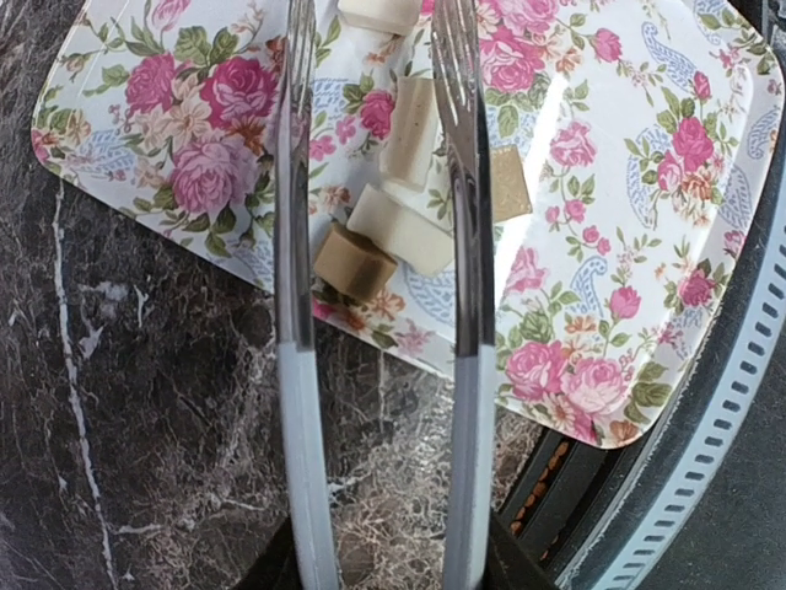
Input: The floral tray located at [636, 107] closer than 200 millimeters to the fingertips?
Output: yes
